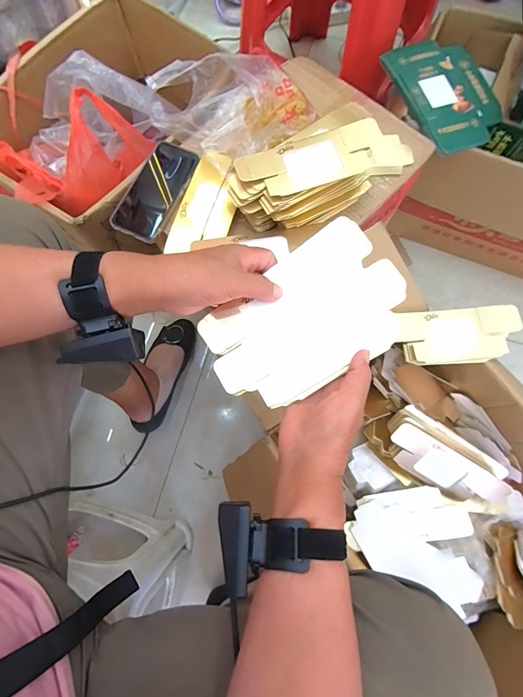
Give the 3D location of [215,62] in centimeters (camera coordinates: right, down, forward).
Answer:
(-6.7, -42.1, 48.8)

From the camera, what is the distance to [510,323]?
0.508 meters

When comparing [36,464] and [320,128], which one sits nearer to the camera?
[36,464]

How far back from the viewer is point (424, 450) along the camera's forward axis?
55.0cm

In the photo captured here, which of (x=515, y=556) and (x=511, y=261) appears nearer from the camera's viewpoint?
(x=515, y=556)

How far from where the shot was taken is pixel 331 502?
0.270 m

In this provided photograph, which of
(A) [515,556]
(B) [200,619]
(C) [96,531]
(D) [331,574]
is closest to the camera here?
(D) [331,574]

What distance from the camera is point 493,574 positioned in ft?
1.750

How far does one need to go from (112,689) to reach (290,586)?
0.214 metres

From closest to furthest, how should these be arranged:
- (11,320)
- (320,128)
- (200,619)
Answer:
(11,320) < (200,619) < (320,128)

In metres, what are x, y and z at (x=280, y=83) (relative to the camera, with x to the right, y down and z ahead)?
(0.029, -0.402, 0.504)

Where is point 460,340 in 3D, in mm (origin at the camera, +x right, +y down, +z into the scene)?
(297, -13, 497)

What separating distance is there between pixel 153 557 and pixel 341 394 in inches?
18.46

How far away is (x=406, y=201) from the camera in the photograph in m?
0.703

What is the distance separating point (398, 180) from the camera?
52.9 cm

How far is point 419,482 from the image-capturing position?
0.583 metres

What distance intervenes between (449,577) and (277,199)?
0.636m

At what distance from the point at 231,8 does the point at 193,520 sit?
1.436 metres

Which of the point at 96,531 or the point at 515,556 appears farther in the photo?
the point at 96,531

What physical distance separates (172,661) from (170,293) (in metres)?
0.343

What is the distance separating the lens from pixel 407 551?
534mm

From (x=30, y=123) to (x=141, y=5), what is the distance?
316 mm

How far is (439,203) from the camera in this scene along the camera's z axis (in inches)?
27.16
